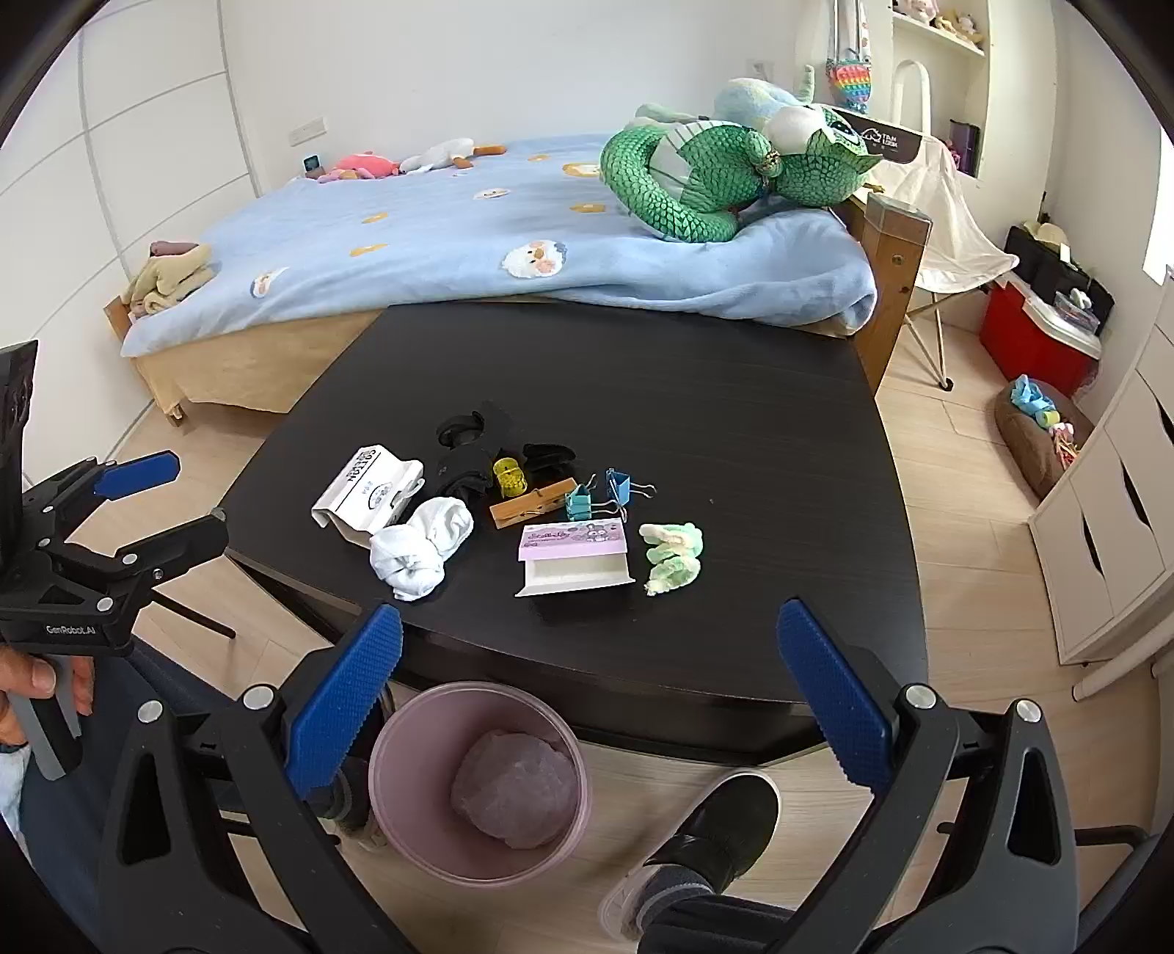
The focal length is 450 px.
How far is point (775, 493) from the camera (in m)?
0.301
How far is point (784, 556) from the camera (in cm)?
26.7
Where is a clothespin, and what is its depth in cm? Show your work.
Position in the image: (533, 502)
Edges: (493, 518), (575, 489)
Apparent size = √((575 - 493)² + (518 - 489)²) = 87 px
True size ≈ 5.7 cm
Distance = focal length × true size / apparent size = 450 × 5.7 / 87 = 29.5 cm
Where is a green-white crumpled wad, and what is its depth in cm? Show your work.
Position in the image: (670, 558)
Edges: (648, 559), (701, 553)
Apparent size = √((701 - 648)² + (559 - 553)²) = 53 px
True size ≈ 3.2 cm
Distance = focal length × true size / apparent size = 450 × 3.2 / 53 = 27.2 cm
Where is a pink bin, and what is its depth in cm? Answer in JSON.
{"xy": [480, 781], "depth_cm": 46.4}
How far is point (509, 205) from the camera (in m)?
0.768
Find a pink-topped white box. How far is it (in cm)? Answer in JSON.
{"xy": [577, 558], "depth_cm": 26.3}
